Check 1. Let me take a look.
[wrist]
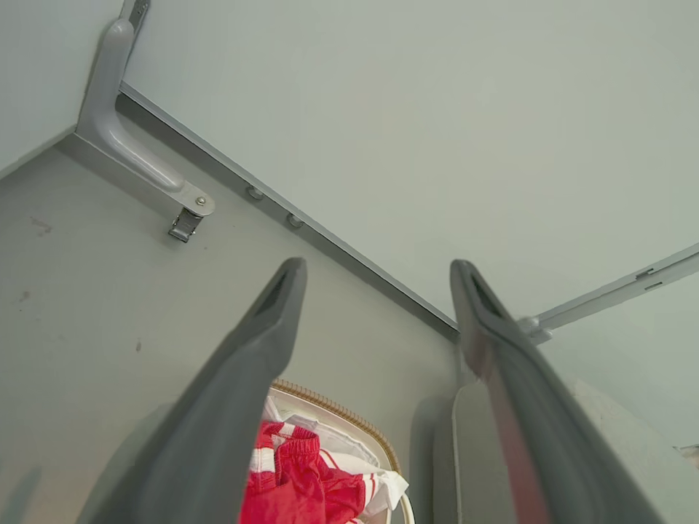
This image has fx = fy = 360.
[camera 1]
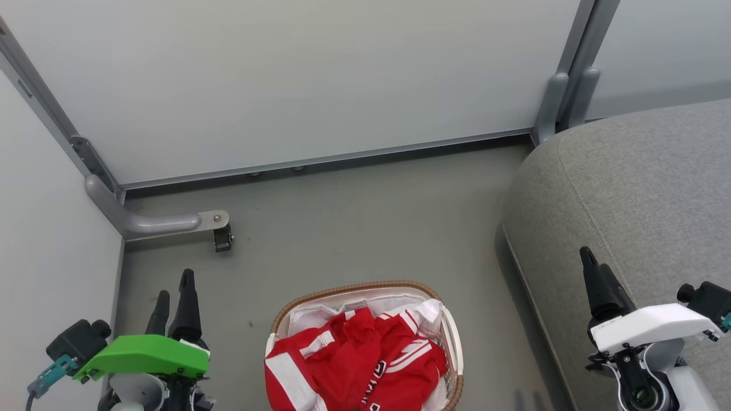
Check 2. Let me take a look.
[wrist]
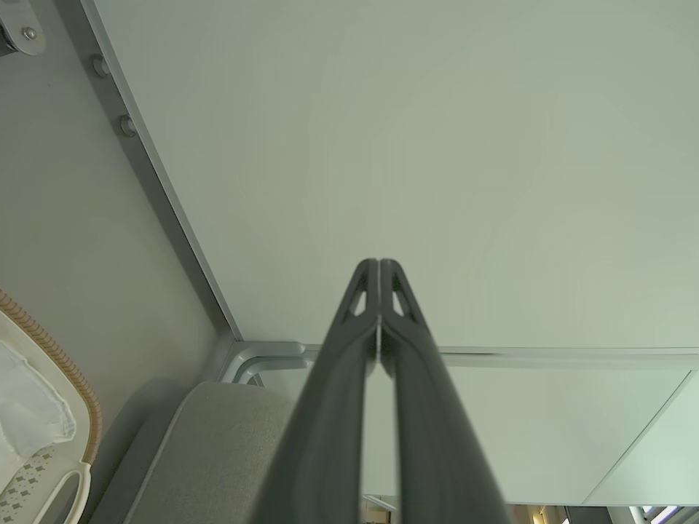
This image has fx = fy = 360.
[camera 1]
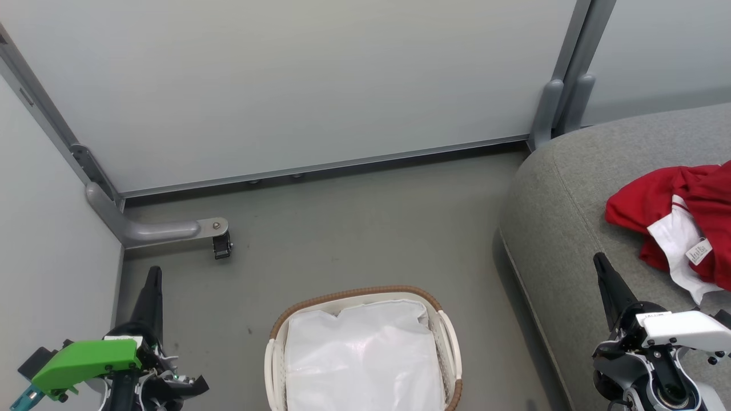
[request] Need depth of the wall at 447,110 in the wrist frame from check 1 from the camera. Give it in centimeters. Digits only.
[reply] 51.7
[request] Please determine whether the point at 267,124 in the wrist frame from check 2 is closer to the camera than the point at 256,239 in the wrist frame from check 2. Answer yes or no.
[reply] Yes.
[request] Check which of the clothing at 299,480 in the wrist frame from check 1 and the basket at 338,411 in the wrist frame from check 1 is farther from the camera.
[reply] basket
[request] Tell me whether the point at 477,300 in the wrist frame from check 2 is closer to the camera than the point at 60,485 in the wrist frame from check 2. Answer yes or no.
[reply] No.
